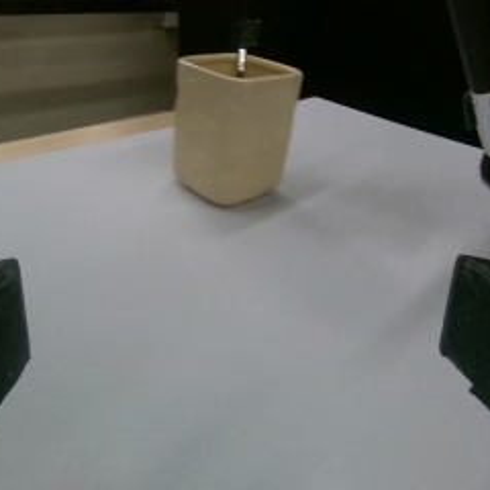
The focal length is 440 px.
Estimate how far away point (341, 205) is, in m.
0.406
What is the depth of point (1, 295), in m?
0.082
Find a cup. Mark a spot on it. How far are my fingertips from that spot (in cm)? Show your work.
Where the fingertips would meet: pixel (228, 274), depth ≈ 11.4 cm
Cup: pixel (233, 109), depth ≈ 32.9 cm
Ahead = object depth - fingertip depth = 32.9 - 11.4 = 21.5 cm
Right of the fingertips ≈ 2.3 cm
Down from the fingertips ≈ -10.9 cm
Straight-line distance = √(ahead² + right² + down²) = √(21.5² + 2.3² + (-10.9)²) = 24.2 cm
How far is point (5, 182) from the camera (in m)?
0.391
